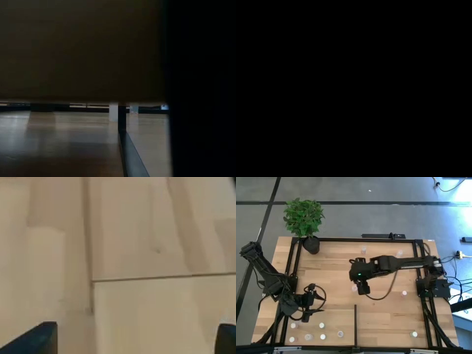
### Estimate the distance from the camera to the surface at column 75, row 315. In cm, please. Roughly is fine. Leave out the unit.
38

### Is the surface at column 108, row 314 farther from the camera than the surface at column 139, row 247, or is it the other way around?
surface at column 139, row 247

### Check whether the surface at column 134, row 287 lies at a greater depth than the surface at column 218, row 343.
yes

### What's the range from the camera to the surface at column 20, row 252 in cm? Roughly is fine. Leave out the unit.
43

### Is the separation between the surface at column 39, row 290 and the camera under 60 centimetres?
yes

